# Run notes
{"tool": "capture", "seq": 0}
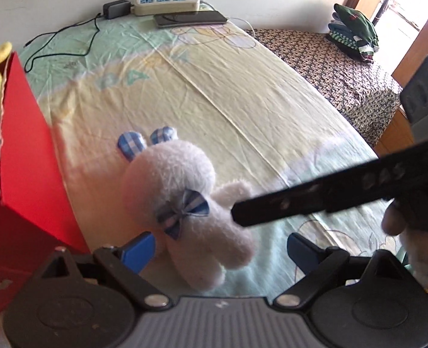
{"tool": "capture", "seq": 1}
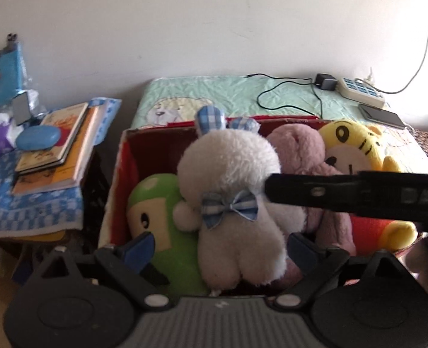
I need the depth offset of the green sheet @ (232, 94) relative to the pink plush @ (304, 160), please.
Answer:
Approximately 35.5 cm.
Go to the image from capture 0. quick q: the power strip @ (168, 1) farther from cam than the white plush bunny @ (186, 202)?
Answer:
Yes.
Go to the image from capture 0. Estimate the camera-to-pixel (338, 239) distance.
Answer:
Approximately 21.8 cm.
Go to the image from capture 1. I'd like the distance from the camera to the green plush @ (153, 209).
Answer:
Approximately 18.6 cm.
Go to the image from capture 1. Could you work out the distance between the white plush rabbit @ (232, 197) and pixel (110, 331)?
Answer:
Approximately 12.1 cm.
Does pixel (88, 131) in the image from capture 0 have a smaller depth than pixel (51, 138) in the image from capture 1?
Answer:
Yes.
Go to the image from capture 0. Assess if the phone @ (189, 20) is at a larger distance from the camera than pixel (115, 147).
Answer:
Yes.
